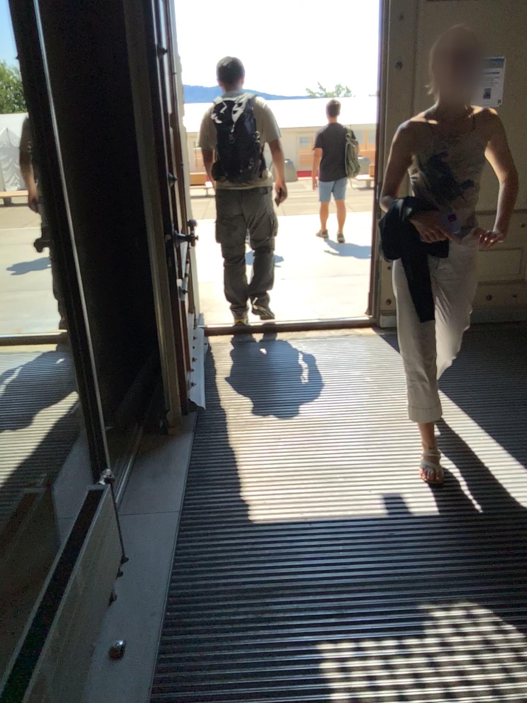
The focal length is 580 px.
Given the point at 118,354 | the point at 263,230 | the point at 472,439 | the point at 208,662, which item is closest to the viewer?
the point at 208,662

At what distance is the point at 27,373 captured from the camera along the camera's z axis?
2846mm

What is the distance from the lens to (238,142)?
3658 mm

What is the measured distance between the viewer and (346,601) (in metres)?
1.86

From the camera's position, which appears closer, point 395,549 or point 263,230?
point 395,549

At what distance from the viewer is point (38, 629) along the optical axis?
1295 mm

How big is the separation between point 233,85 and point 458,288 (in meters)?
2.19

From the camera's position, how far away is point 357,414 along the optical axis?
3027mm

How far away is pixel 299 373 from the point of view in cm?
350

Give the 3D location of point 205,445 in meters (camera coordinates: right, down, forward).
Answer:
(-0.28, 0.49, 2.82)

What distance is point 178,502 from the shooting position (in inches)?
94.1

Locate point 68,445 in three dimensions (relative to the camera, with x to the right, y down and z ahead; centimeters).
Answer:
(-96, 50, 285)

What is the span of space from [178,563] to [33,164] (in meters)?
1.44

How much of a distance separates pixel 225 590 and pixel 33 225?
1.77 m

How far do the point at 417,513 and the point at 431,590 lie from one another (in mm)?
403

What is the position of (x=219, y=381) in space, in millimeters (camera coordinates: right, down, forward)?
(-264, 234, 3572)

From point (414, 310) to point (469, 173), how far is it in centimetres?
59

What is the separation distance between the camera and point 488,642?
1.70 meters

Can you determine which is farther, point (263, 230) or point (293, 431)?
point (263, 230)

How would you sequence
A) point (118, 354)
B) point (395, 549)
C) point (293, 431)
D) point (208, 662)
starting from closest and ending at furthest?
point (208, 662) < point (395, 549) < point (293, 431) < point (118, 354)

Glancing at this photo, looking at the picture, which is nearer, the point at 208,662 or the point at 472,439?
the point at 208,662

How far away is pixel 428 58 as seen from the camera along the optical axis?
2201 mm

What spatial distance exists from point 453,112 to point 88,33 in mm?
2260
